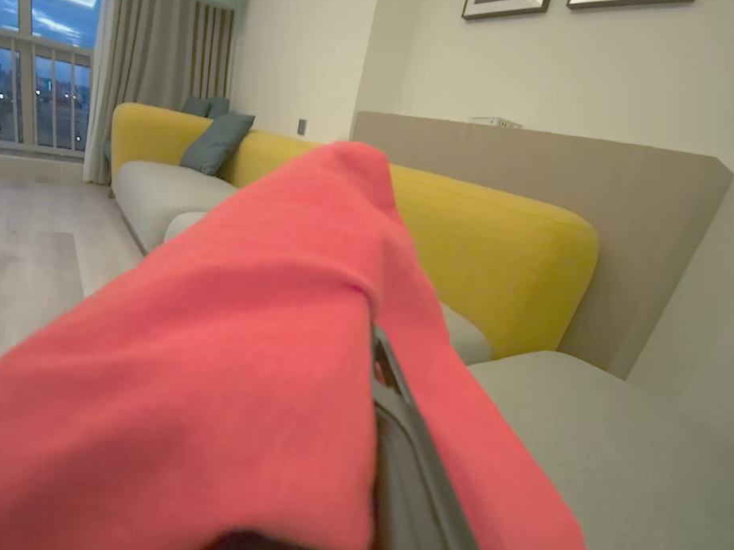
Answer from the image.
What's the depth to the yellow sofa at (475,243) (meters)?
1.15
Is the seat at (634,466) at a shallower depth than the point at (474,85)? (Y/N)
Y
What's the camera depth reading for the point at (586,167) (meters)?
1.24
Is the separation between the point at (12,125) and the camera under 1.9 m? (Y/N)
N
